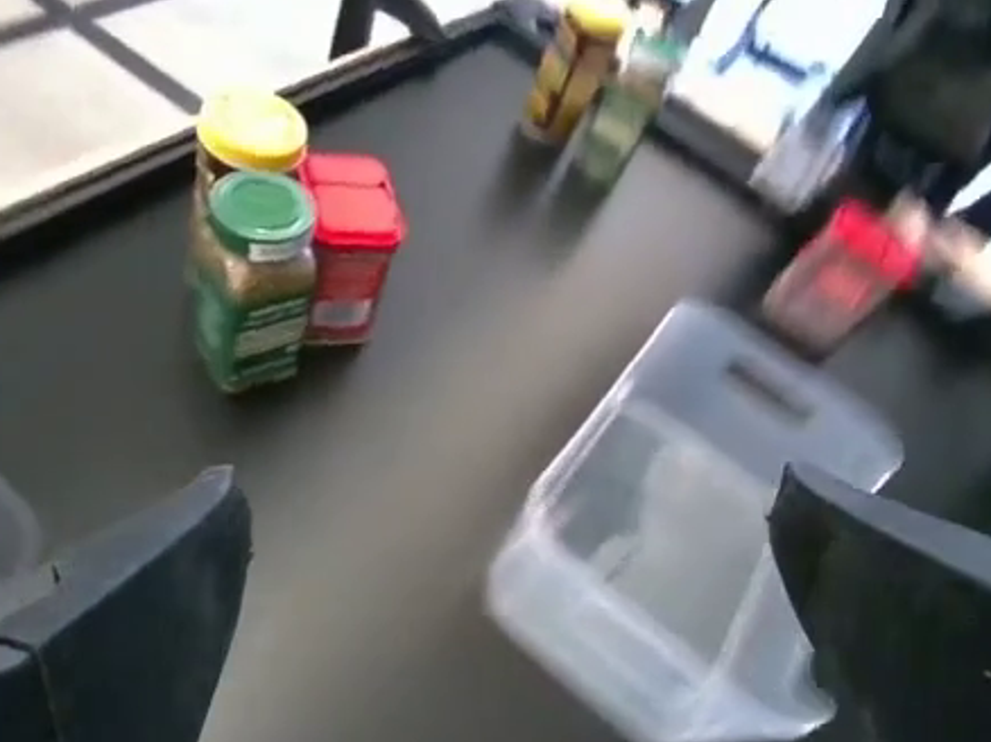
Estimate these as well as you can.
What's the approach distance from the fingertips to the red-topped jar?
(1) 26.4 cm
(2) 44.7 cm
(3) 128.3 cm
(4) 75.8 cm
-> (1)
Which way is the red-topped jar from the fingertips, left or right, and how far?
(1) 5.6 cm right
(2) 5.6 cm left
-> (2)
Is the fingertip distance to the green-lidded shorter than 10 cm?
(1) Yes
(2) No
-> (2)
Which horizontal and vertical shift centers the end effector on the yellow-lidded?
(1) 10.0 cm right / 4.7 cm up
(2) 10.0 cm left / 4.7 cm up
(3) 10.0 cm right / 4.7 cm down
(4) 10.0 cm left / 4.7 cm down
-> (2)
From the fingertips, how far forward (along the gripper axis) is the yellow-lidded?
(1) 18.2 cm
(2) 26.2 cm
-> (2)
